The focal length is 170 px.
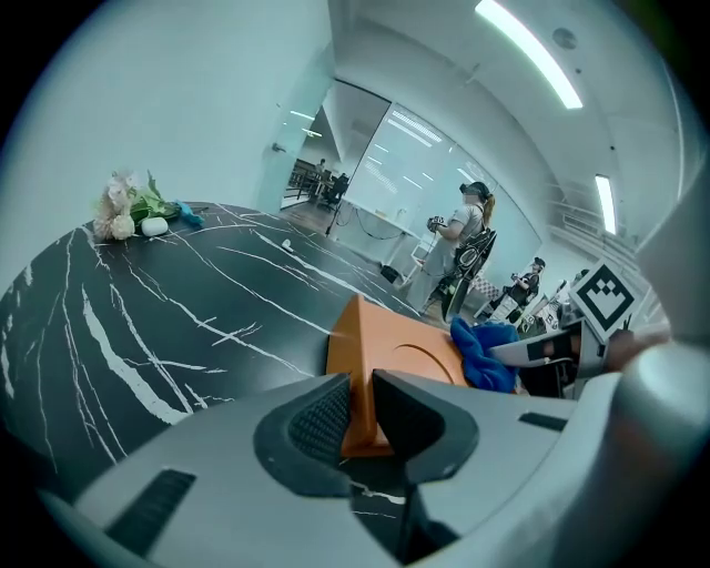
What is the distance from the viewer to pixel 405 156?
7.070ft

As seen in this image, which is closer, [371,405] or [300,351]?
[371,405]

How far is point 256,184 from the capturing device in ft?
4.851

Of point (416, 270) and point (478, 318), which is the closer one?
point (416, 270)

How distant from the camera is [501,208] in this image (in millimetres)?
2425

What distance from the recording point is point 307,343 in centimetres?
19.4

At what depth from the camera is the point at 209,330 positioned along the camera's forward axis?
0.466 feet

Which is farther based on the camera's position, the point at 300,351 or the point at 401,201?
the point at 401,201

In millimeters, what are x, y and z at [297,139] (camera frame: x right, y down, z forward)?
(-795, -1978, 1731)

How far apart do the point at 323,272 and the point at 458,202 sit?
10.281ft

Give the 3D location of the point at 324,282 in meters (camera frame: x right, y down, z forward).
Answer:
(-0.064, -0.010, 0.321)

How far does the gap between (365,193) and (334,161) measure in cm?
211.7

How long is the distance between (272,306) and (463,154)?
11.165 feet

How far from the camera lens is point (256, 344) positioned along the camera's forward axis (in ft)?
0.526

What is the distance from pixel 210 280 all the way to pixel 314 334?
0.168 meters

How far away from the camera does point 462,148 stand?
198.9 cm

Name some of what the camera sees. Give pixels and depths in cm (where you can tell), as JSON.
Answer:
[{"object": "black marble table", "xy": [133, 322]}, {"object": "flat orange box", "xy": [405, 350], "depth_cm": 15.1}]

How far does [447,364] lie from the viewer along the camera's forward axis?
15.5cm
